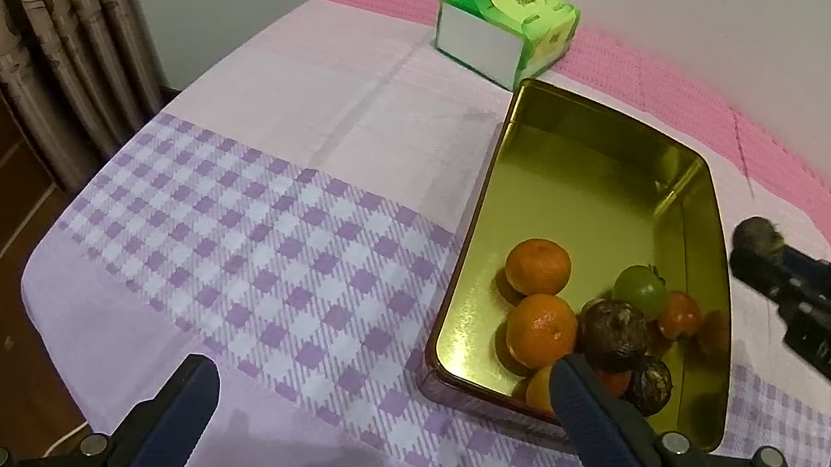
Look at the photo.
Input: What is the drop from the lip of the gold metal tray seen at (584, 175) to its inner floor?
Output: around 4 cm
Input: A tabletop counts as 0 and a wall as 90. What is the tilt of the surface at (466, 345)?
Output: around 2 degrees
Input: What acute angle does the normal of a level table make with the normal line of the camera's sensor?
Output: around 34 degrees
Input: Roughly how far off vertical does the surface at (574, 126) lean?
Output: around 3 degrees
